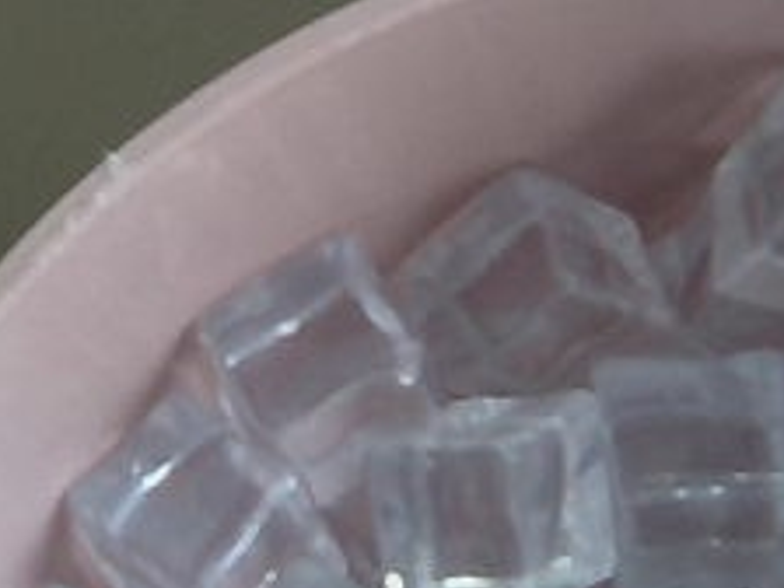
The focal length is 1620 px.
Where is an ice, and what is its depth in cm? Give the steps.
Pixel: (705, 432)
Endpoints: (696, 357), (717, 587)
Span in the image = sqrt((717 - 696)^2 + (587 - 357)^2) = 231 px
True span: about 2.6 cm
Distance from the camera = focal length * true span / span in the image = 1620 * 2.6 / 231 = 18.2 cm
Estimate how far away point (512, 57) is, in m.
0.17
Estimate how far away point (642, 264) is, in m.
0.19
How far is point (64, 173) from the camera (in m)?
0.26
